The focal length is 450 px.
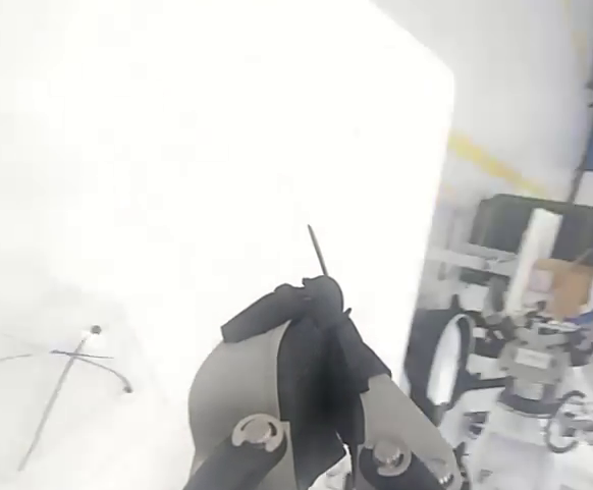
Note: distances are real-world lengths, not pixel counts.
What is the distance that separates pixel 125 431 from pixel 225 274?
5.76 inches

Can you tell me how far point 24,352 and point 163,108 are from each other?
0.174 m

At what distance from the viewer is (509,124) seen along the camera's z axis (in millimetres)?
3276

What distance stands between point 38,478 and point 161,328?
0.410 ft

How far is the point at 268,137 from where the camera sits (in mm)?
411

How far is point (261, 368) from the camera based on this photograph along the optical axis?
107 millimetres

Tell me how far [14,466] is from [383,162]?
0.477 meters

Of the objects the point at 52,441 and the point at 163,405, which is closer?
the point at 52,441

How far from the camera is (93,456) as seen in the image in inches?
12.26

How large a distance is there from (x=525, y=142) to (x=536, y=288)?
1967mm

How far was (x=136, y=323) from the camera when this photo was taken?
328mm

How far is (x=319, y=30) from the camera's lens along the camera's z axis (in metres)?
0.439

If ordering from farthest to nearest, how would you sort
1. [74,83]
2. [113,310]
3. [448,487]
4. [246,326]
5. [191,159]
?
[191,159] → [113,310] → [74,83] → [246,326] → [448,487]

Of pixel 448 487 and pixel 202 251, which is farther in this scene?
pixel 202 251

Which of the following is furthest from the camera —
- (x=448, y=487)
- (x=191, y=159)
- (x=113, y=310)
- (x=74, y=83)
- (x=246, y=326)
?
(x=191, y=159)

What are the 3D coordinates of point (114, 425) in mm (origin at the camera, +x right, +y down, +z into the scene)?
(-132, 135, 323)

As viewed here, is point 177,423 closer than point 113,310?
No

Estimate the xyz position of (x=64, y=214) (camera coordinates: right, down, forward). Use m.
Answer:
(-0.132, -0.012, 0.283)

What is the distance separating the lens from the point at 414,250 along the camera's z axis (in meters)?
0.719

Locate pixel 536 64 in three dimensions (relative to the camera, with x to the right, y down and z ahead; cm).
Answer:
(171.6, -120.8, 341.3)

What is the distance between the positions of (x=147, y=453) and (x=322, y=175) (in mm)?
308

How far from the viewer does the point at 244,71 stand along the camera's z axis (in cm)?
37.8

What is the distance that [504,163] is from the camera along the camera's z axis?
3.380 m
